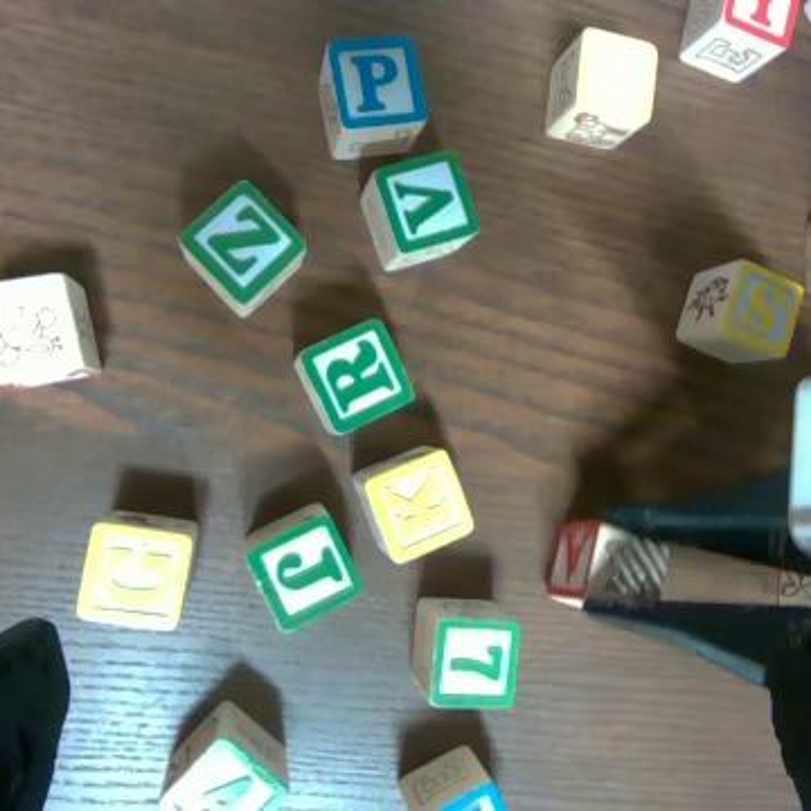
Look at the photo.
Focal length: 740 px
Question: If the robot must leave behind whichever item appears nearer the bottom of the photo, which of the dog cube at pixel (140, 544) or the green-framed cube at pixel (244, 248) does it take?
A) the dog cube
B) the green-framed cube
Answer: B) the green-framed cube

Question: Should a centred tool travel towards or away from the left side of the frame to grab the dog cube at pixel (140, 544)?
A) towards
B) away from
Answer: A) towards

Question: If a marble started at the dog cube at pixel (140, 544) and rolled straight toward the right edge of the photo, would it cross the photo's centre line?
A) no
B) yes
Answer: B) yes

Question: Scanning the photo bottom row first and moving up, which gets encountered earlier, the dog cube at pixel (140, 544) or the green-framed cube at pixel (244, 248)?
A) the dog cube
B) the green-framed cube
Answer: A) the dog cube

